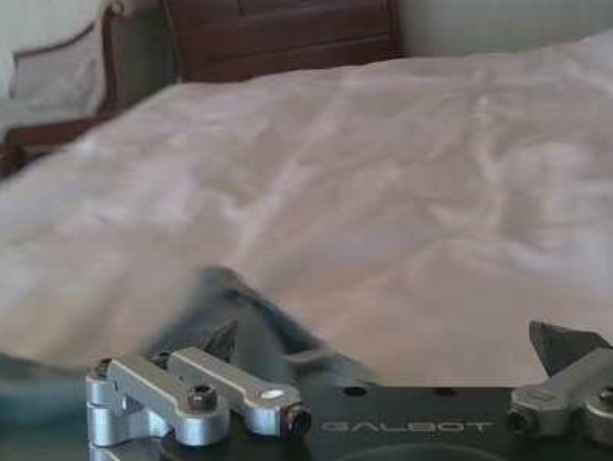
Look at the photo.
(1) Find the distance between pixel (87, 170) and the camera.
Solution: 1078 millimetres
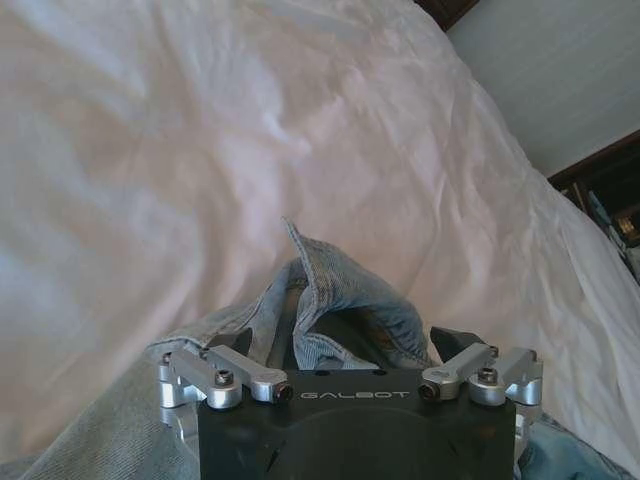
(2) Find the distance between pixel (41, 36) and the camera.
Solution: 261 millimetres
